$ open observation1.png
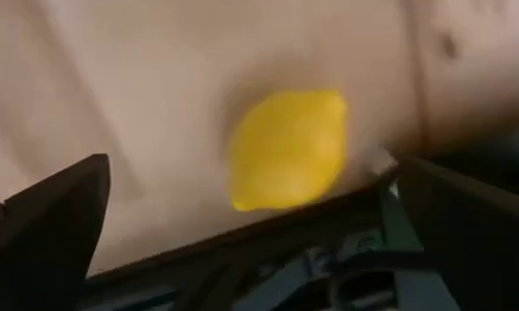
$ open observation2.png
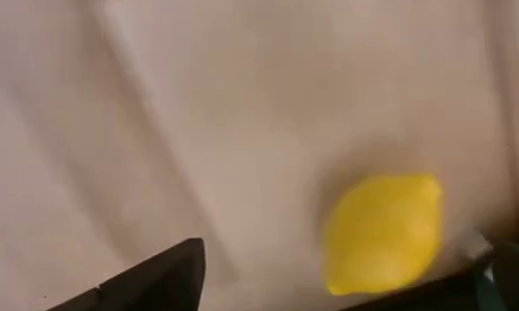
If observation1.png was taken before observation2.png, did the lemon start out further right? No
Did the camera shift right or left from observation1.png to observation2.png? Left
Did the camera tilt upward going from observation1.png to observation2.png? Yes
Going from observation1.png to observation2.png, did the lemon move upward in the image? No
